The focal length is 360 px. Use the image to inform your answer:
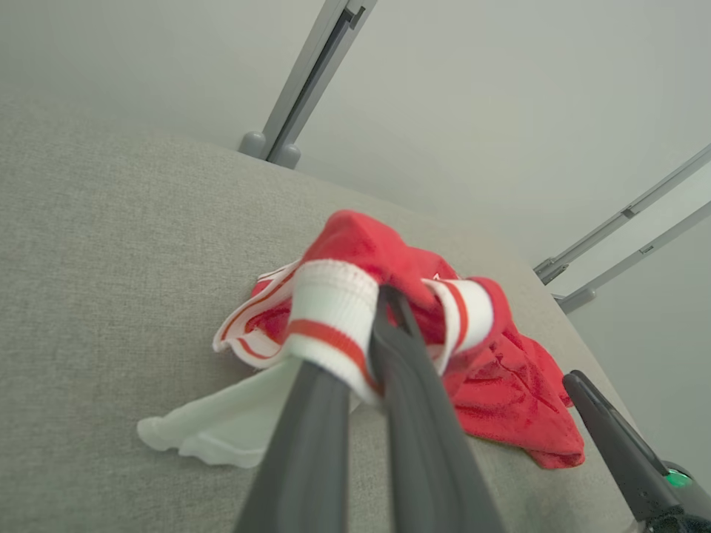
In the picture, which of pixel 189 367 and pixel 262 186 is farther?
pixel 262 186

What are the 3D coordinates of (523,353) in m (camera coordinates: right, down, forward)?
(0.159, 0.082, 0.337)

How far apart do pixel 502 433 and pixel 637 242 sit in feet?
3.869

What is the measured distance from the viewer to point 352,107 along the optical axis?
0.656 m

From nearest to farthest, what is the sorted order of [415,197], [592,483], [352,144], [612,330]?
1. [592,483]
2. [352,144]
3. [415,197]
4. [612,330]

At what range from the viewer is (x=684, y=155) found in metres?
0.964

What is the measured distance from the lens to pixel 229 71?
1.846 feet

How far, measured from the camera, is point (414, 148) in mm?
759

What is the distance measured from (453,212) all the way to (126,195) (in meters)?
0.808

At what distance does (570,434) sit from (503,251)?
33.7 cm

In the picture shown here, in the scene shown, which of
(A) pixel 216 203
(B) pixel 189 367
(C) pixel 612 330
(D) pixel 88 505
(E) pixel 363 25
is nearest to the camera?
(D) pixel 88 505

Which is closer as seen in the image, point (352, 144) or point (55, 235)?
point (55, 235)

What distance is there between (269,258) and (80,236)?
4.81 inches

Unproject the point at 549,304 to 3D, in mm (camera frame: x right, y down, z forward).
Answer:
(309, 61, 563)

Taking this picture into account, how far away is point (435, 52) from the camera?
1.983 ft

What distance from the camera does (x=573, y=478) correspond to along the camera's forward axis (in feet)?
1.111

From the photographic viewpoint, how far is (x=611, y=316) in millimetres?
1164

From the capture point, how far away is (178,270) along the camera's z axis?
0.808ft

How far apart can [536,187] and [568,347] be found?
1.877ft

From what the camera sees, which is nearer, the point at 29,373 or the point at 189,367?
the point at 29,373

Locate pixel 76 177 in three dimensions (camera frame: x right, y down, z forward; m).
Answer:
(-0.193, -0.062, 0.255)

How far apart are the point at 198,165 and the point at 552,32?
2.165 ft

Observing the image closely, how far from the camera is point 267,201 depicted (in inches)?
13.69
